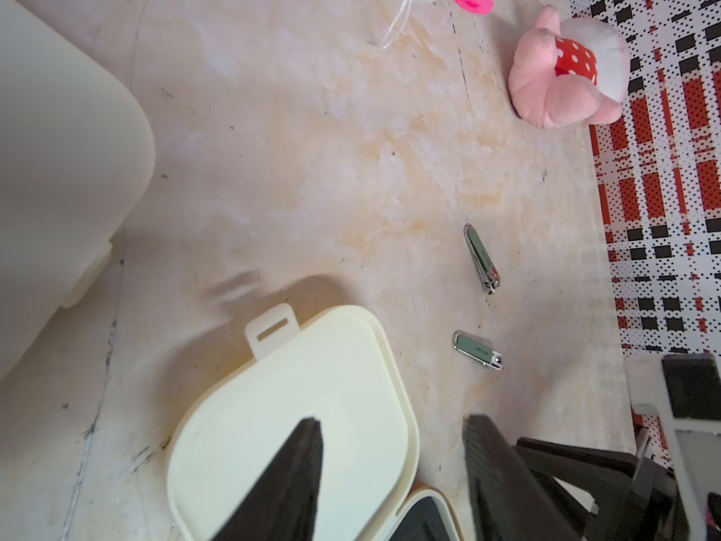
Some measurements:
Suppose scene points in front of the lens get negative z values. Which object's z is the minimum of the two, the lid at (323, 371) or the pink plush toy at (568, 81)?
the pink plush toy
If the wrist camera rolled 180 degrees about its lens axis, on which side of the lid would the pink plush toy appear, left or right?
left
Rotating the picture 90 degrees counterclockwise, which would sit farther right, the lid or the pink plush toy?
the lid
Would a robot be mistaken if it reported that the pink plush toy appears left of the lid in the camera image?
yes
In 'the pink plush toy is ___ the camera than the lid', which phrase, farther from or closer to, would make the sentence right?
farther from
